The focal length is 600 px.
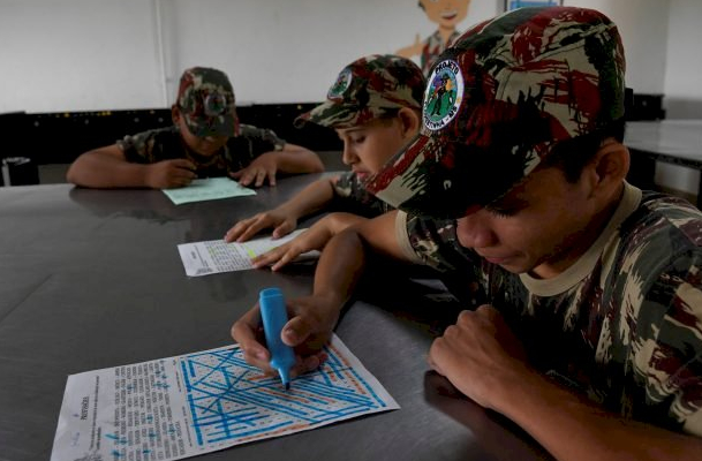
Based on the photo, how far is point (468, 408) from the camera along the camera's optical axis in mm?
563

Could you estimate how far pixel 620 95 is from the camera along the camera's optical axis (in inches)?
21.3

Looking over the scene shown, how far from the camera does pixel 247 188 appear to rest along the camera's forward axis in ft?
6.03

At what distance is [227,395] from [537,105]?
41 centimetres

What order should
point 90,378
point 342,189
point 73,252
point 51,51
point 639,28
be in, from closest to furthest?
1. point 90,378
2. point 73,252
3. point 342,189
4. point 51,51
5. point 639,28

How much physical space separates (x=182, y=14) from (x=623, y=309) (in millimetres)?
3576

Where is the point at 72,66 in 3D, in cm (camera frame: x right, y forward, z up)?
(-163, 356, 96)

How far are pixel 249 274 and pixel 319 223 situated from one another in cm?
18

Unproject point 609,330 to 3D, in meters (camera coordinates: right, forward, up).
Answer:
(0.25, 0.57, -0.10)

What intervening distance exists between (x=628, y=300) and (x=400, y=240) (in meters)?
0.42

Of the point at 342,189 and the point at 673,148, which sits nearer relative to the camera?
the point at 342,189

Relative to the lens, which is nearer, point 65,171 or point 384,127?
point 384,127

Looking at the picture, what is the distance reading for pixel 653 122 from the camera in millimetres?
3134

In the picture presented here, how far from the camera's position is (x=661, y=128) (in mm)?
2772

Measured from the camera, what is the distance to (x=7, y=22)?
3488mm

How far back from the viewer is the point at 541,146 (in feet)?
1.68

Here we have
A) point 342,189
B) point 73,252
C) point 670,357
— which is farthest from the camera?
point 342,189

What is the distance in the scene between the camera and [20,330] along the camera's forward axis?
32.0 inches

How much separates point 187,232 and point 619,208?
0.96m

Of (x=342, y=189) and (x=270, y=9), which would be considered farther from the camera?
(x=270, y=9)

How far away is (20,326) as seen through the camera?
2.71 feet

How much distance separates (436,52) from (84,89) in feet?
7.13

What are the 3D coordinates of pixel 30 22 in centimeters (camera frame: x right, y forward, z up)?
(-184, 350, 120)
